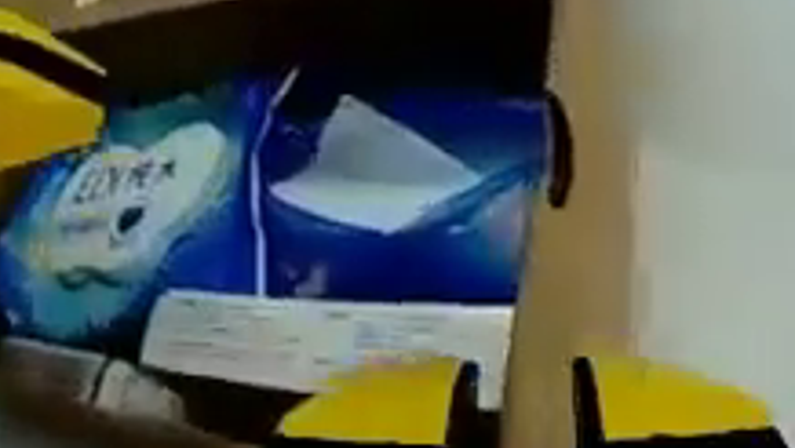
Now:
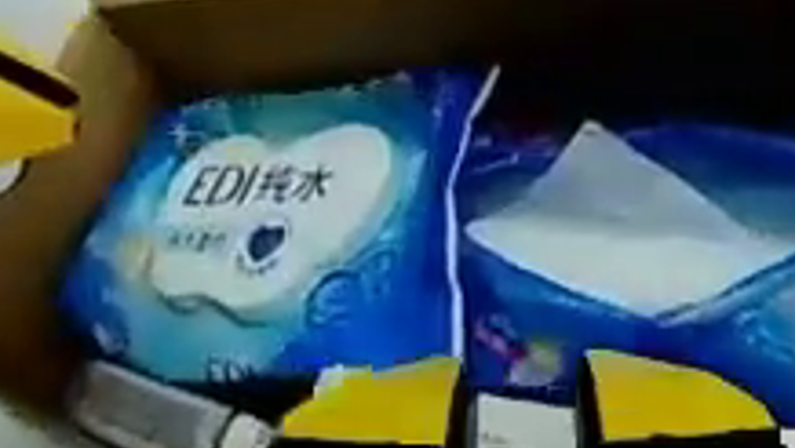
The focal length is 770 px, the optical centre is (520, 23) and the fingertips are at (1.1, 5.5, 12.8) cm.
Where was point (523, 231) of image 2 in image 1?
[310, 185]
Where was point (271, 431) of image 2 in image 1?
[137, 370]
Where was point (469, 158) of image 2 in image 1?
[270, 136]
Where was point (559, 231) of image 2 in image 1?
[334, 182]
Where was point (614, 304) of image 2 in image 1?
[368, 228]
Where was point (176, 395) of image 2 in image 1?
[67, 352]
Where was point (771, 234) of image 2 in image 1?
[480, 166]
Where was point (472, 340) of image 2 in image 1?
[272, 271]
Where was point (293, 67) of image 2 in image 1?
[152, 83]
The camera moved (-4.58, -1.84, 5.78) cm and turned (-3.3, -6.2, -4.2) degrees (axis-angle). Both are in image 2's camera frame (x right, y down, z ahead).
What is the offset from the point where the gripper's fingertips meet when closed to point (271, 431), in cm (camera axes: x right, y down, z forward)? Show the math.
Match in image 1: (137, 370)
Lens distortion: noticeable, but triangulation still works here
Corrected for the turn = (137, 370) rotated by (3.3, 6.2, 4.2) degrees = (222, 280)
Shift in y = 280 - 431 = -151 px
Pixels from centre = 280 - 23 = 257 px
Depth = (focal length · move down - pixels from centre · move ahead) / shift = (770 · (-1.84) - 257 · 5.78) / (-151) = (-1416.8 - 1485.46) / (-151) = -2902.26 / (-151) = 19.2 cm
Right of the camera ≈ -7.3 cm
Down from the camera ≈ 11.8 cm
Offset = (right, down, depth) - fingertips = (-7.3, 11.8, 19.2) - (1.1, 5.5, 12.8) = (-8.4, 6.3, 6.4) cm
Between the fingers? no
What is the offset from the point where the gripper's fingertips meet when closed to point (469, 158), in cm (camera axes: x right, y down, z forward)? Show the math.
Match in image 1: (270, 136)
Lens distortion: too large to triangulate
Depth by eye ≈ 21.0 cm
Right of the camera = (x - centre x) · depth / focal length = (469 - 520) · 21.0 / 770 = -1.4 cm
Down from the camera = (y - centre y) · depth / focal length = (158 - 23) · 21.0 / 770 = 3.7 cm
Offset = (right, down, depth) - fingertips = (-1.4, 3.7, 21.0) - (1.1, 5.5, 12.8) = (-2.5, -1.8, 8.2) cm
Between the fingers? no
